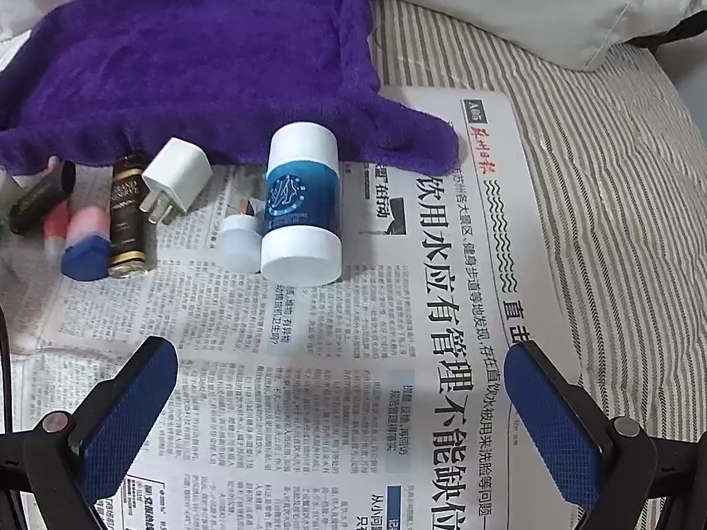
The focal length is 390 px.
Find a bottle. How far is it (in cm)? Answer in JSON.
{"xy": [300, 249], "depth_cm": 15.8}
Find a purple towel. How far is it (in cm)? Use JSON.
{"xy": [214, 57], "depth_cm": 26.2}
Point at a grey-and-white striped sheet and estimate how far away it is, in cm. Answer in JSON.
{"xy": [654, 275], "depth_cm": 18.7}
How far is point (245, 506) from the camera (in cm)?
13.0
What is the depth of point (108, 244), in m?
0.174
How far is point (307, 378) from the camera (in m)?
0.157
